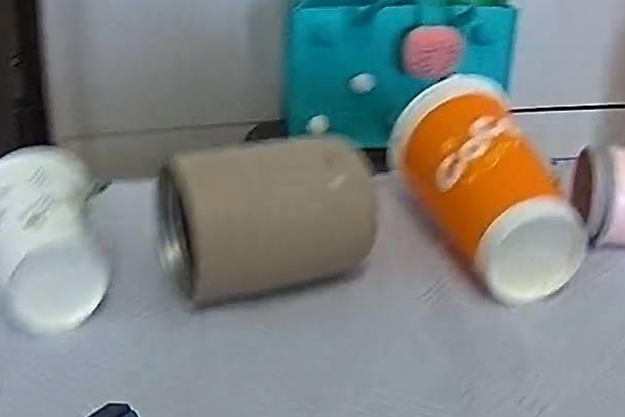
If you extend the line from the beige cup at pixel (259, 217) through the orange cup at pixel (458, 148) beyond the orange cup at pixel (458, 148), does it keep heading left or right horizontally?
Right
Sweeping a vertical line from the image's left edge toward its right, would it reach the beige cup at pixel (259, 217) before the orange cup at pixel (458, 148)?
Yes
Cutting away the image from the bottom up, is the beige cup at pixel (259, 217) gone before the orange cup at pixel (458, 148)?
Yes
